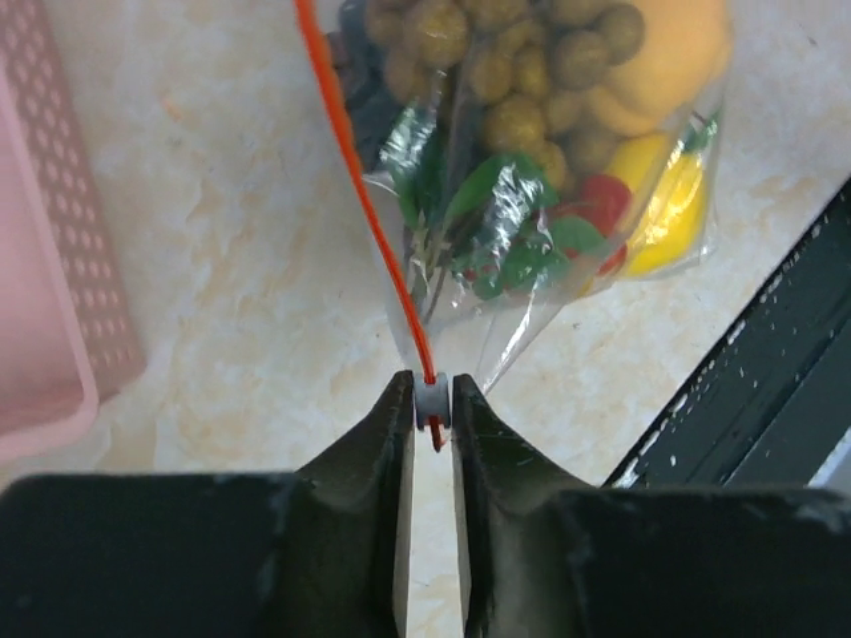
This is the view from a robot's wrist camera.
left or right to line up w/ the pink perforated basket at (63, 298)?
Left.
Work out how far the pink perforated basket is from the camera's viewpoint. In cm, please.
About 20.9 cm.
